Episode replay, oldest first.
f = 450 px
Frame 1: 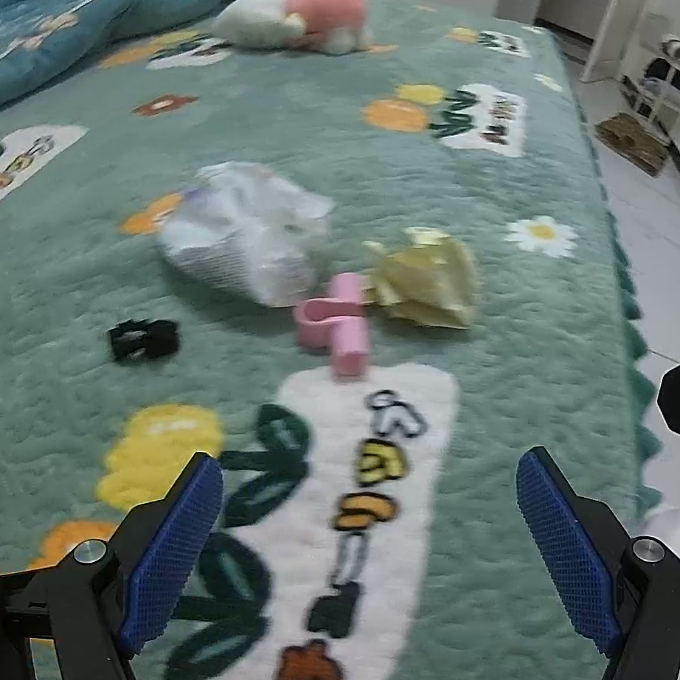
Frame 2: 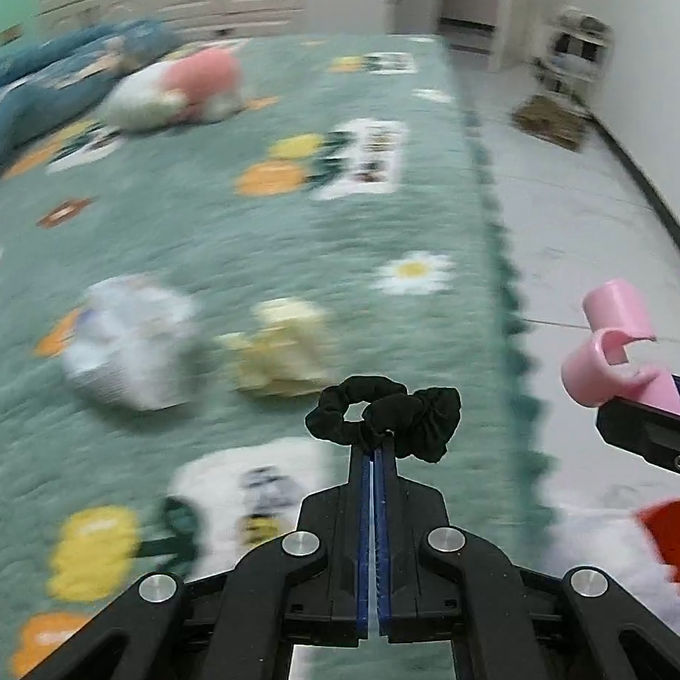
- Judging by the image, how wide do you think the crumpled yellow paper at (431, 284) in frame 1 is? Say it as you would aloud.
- eight centimetres
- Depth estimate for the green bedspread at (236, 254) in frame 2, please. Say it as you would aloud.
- forty-four centimetres
